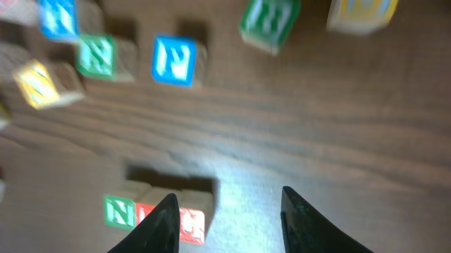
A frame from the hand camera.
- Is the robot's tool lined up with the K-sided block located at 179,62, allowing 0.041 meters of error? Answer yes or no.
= no
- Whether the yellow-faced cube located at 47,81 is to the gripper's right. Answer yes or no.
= no
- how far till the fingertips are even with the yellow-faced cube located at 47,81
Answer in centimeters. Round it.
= 11
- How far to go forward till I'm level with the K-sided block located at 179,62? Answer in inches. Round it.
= 4
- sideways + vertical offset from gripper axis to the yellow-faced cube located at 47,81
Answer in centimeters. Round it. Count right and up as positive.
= [-14, 3]
